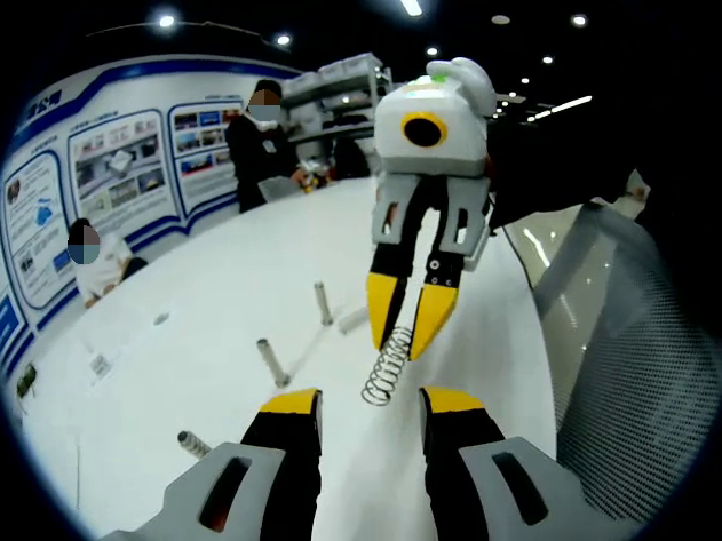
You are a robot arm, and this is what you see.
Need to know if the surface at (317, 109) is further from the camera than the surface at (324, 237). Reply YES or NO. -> YES
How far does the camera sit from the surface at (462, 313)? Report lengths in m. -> 0.28
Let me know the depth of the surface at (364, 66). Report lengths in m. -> 1.75
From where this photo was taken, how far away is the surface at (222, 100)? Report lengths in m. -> 1.75
